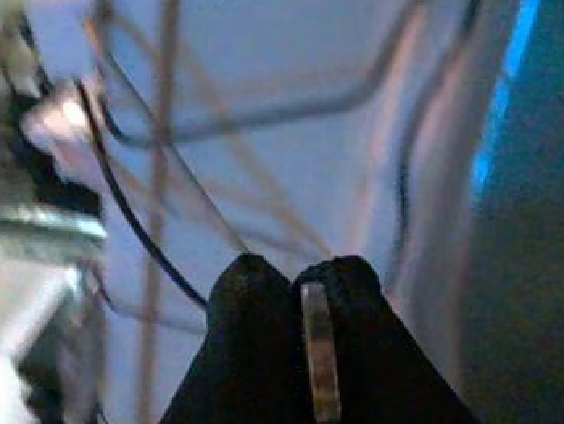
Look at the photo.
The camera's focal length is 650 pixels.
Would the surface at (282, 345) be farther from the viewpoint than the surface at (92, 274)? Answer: Nope.
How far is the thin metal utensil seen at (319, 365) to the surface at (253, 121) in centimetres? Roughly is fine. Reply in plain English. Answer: Straight line: 40 cm.
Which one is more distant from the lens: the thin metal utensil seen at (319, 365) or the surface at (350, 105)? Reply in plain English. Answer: The surface at (350, 105).
